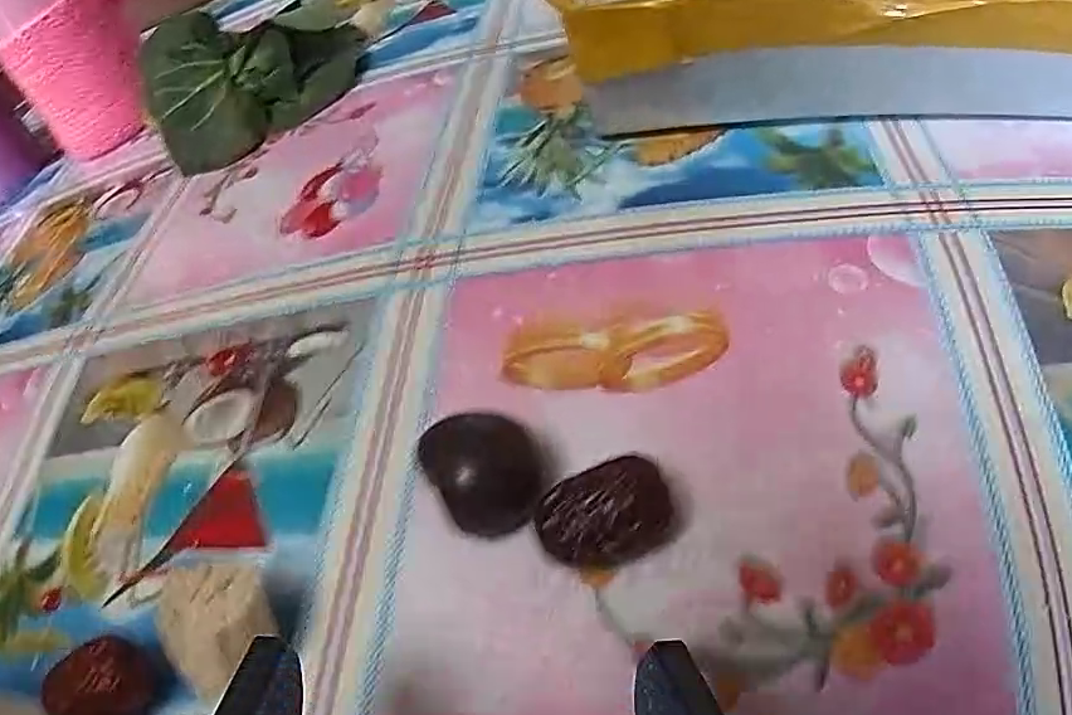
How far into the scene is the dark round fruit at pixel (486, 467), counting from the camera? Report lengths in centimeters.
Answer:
15.2
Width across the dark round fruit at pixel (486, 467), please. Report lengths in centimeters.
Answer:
2.2
